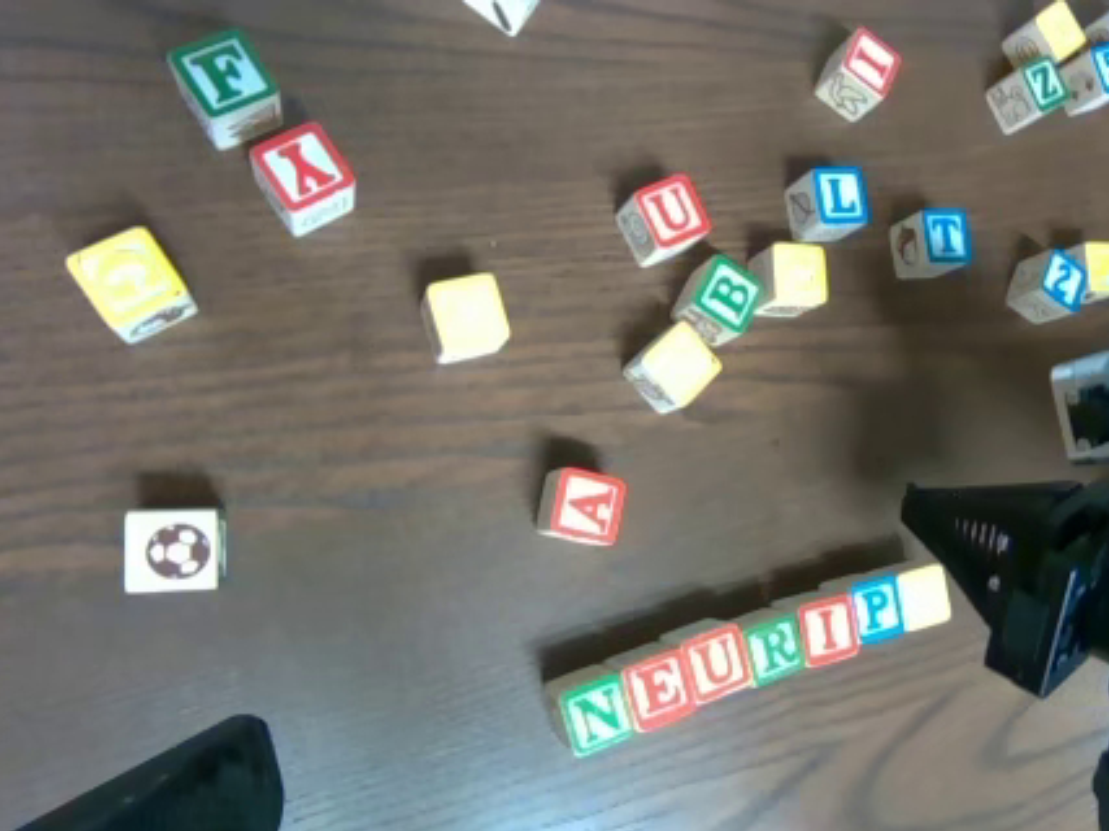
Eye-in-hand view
Width of the blue-faced cube at pixel (827,206) please. Use mm. Leave out the unit.

42

How wide is the yellow cube at pixel (463,312), for grasping purposes (mm)? Leave out the unit.

32

Camera distance of the blue-faced cube at pixel (827,206) (mm)? Leave out the unit.

436

Measure the straight-line distance from the yellow cube at pixel (463,312) to the blue-faced cube at pixel (827,206). Use mm. Leave out the unit.

196

